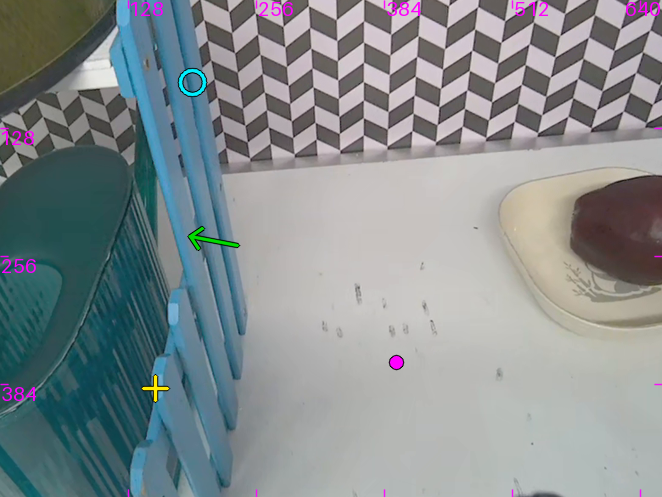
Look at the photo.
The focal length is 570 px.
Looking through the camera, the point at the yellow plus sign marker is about 0.252 meters away.
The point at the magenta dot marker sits 0.463 meters from the camera.
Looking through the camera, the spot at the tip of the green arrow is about 0.288 meters away.
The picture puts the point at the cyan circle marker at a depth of 0.302 meters.
